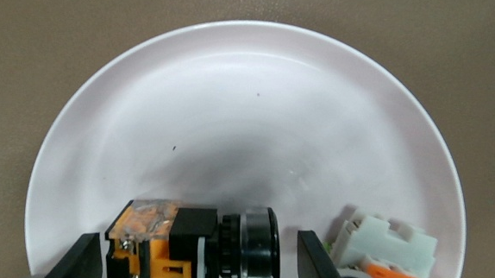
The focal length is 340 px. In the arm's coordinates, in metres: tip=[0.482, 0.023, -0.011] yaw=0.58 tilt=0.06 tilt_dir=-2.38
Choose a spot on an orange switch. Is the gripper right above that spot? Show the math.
Orange switch: pixel (194, 254)
Going straight down, the gripper lands at: (198, 237)
Gap right in the image ≈ 0.003 m
Gap up in the image ≈ 0.012 m, after correcting for the viewing angle (in raw pixels, the point is below the landing spot)
Image right, in the arm's axes = (cos(yaw), sin(yaw)) = (cos(0.58), sin(0.58)) = (0.836, 0.548)
Image up, in the arm's axes = (-sin(yaw), cos(yaw)) = (-0.548, 0.836)
Move = gap right * image right + gap up * image up = 0.003 * (0.836, 0.548) + 0.012 * (-0.548, 0.836) = (-0.004, 0.012) m
New position = tip + move = (0.482, 0.023) + (-0.004, 0.012) = (0.478, 0.035) m
Distance to move = sqrt((-0.004)^2 + 0.012^2) = 0.013 m
Lined up (within 0.02 m)? 0.013 < 0.02, so yes
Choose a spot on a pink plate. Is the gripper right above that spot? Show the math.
Pink plate: pixel (245, 106)
Going straight down, the gripper lands at: (198, 237)
Gap right in the image ≈ 0.022 m
Gap up in the image ≈ 0.065 m
Image right, in the arm's axes = (cos(yaw), sin(yaw)) = (cos(0.58), sin(0.58)) = (0.836, 0.548)
Image up, in the arm's axes = (-sin(yaw), cos(yaw)) = (-0.548, 0.836)
Move = gap right * image right + gap up * image up = 0.022 * (0.836, 0.548) + 0.065 * (-0.548, 0.836) = (-0.017, 0.066) m
New position = tip + move = (0.482, 0.023) + (-0.017, 0.066) = (0.465, 0.089) m
Distance to move = sqrt((-0.017)^2 + 0.066^2) = 0.068 m
Lined up (within 0.02 m)? 0.068 >= 0.02, so no
